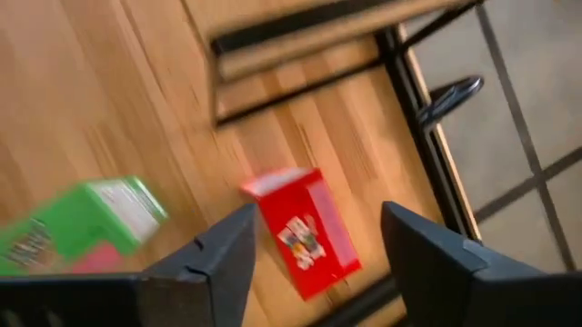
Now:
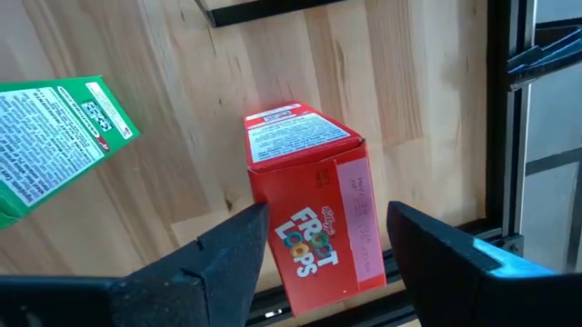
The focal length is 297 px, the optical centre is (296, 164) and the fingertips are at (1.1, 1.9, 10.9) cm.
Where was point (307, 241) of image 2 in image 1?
[301, 241]
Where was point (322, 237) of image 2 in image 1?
[310, 237]
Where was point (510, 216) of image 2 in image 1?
[464, 225]
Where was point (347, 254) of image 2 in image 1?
[330, 247]
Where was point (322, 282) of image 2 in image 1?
[317, 270]
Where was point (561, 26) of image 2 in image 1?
[442, 89]
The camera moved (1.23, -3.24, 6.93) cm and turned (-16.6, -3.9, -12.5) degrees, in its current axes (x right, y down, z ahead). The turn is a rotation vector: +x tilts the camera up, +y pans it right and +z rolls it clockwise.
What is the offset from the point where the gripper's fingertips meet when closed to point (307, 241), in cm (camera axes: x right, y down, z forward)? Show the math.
In image 1: (301, 241)
Lens distortion: small
Without the rotation = (301, 241) rotated by (16.6, 3.9, 12.5) degrees = (314, 155)
Disparity in y = 155 − 241 = -86 px
Pixels from centre = 155 − 164 = -9 px
Depth = (focal length × move down − pixels from centre × move ahead) / disparity = (297 × (-3.24) − (-9) × 6.93) / (-86) = (-962.28 − (-62.37)) / (-86) = -899.91 / (-86) = 10.5 cm
Right of the camera = (x − centre x) × depth / focal length = (307 − 296) × 10.5 / 297 = 0.4 cm
Down from the camera = (y − centre y) × depth / focal length = (241 − 164) × 10.5 / 297 = 2.7 cm
From the fingertips = (right, down, depth) − fingertips = (0.4, 2.7, 10.5) − (1.1, 1.9, 10.9) = (-0.7, 0.8, -0.4) cm
Between the fingers? yes
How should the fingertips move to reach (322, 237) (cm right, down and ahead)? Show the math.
In image 1: (310, 237)
Lens distortion: small
Without the rotation = (310, 237) rotated by (16.6, 3.9, 12.5) degrees = (323, 154)
Disparity in y = 154 − 237 = -83 px
Pixels from centre = 154 − 164 = -10 px
Depth = (focal length × move down − pixels from centre × move ahead) / disparity = (297 × (-3.24) − (-10) × 6.93) / (-83) = (-962.28 − (-69.3)) / (-83) = -892.98 / (-83) = 10.8 cm
Right of the camera = (x − centre x) × depth / focal length = (322 − 296) × 10.8 / 297 = 0.9 cm
Down from the camera = (y − centre y) × depth / focal length = (237 − 164) × 10.8 / 297 = 2.7 cm
From the fingertips = (right, down, depth) − fingertips = (0.9, 2.7, 10.8) − (1.1, 1.9, 10.9) = (-0.2, 0.8, -0.1) cm
Between the fingers? yes
